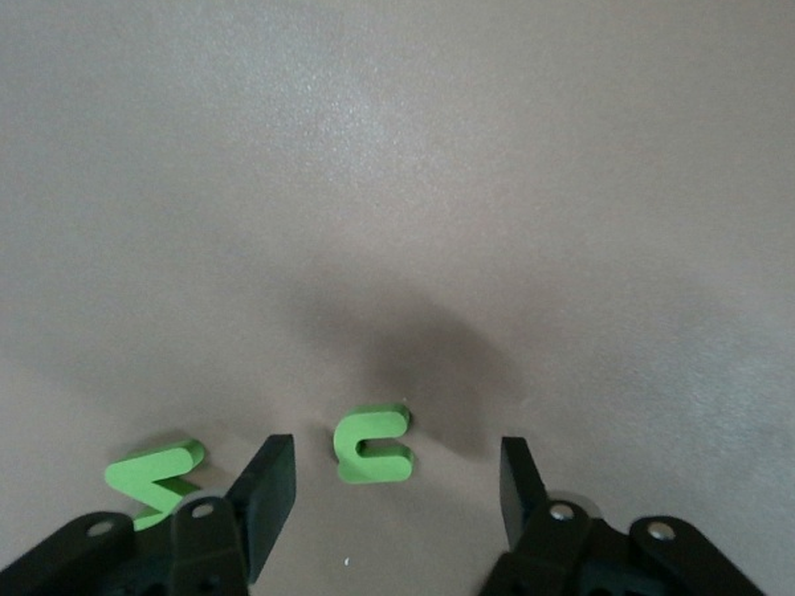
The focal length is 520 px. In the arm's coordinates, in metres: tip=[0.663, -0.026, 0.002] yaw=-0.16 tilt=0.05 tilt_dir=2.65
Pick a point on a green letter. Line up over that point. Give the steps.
Green letter: pixel (349, 445)
Spot straight below the gripper: (396, 477)
Offset right in the picture ≈ -0.015 m
Offset up in the picture ≈ 0.011 m
Picture right, in the arm's axes = (cos(yaw), sin(yaw)) = (cos(-0.16), sin(-0.16)) = (0.987, -0.159)
Picture up, in the arm's axes = (-sin(yaw), cos(yaw)) = (0.159, 0.987)
Move = offset right × picture right + offset up × picture up = -0.015 × (0.987, -0.159) + 0.011 × (0.159, 0.987) = (-0.013, 0.013) m
Target = tip + move = (0.663, -0.026) + (-0.013, 0.013) = (0.650, -0.013) m
Length of the move = √((-0.013)² + 0.013²) = 0.018 m
Lined up to begin with (within 0.02 m)? 0.018 < 0.02, so yes
